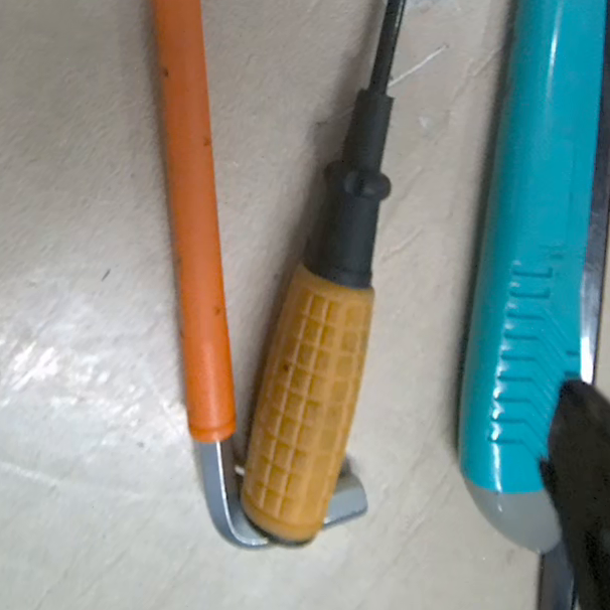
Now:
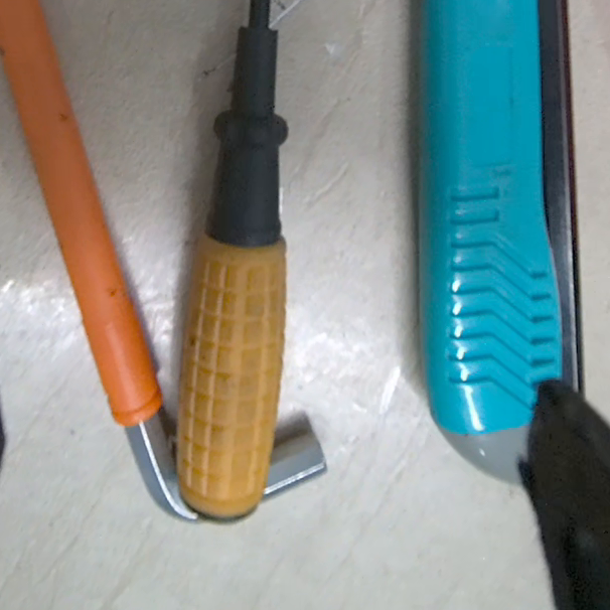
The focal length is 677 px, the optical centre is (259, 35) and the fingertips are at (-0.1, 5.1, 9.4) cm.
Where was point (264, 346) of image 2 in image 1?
[350, 381]
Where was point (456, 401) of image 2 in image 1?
[487, 458]
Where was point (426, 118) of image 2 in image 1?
[495, 197]
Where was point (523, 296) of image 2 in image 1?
[558, 369]
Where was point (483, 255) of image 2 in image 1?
[531, 327]
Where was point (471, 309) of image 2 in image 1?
[513, 375]
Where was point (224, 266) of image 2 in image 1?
[327, 301]
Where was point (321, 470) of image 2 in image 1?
[362, 511]
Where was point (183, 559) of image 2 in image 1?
[216, 587]
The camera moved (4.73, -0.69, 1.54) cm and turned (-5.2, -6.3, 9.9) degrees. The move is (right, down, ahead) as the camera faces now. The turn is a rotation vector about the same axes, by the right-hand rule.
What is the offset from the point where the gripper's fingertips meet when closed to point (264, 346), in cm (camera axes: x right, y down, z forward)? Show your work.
Match in image 1: (350, 381)
Lens distortion: small
With the camera's turn undone = (350, 381) rotated by (5.2, 6.3, -9.9) degrees = (474, 288)
Shift in x = 474 − 264 = 210 px
Pixels from centre = 474 − 259 = 215 px
Depth = (focal length × move right − pixels from centre × move ahead) / shift = (677 × 4.73 − 215 × 1.54) / 210 = (3202.21 − 331.1) / 210 = 2871.11 / 210 = 13.7 cm
Right of the camera ≈ 0.1 cm
Down from the camera ≈ 5.9 cm
From the fingertips = (right, down, depth) − fingertips = (0.1, 5.9, 13.7) − (-0.1, 5.1, 9.4) = (0.2, 0.8, 4.3) cm
Would the fingertips close on that exact spot? no
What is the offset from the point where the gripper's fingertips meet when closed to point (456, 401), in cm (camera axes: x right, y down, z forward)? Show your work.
Match in image 1: (487, 458)
Lens distortion: small
With the camera's turn undone = (487, 458) rotated by (5.2, 6.3, -9.9) degrees = (625, 344)
Shift in x = 625 − 456 = 169 px
Pixels from centre = 625 − 259 = 366 px
Depth = (focal length × move right − pixels from centre × move ahead) / shift = (677 × 4.73 − 366 × 1.54) / 169 = (3202.21 − 563.64) / 169 = 2638.57 / 169 = 15.6 cm
Right of the camera ≈ 4.6 cm
Down from the camera ≈ 7.9 cm
From the fingertips = (right, down, depth) − fingertips = (4.6, 7.9, 15.6) − (-0.1, 5.1, 9.4) = (4.7, 2.8, 6.2) cm
Would the fingertips close on that exact spot? no
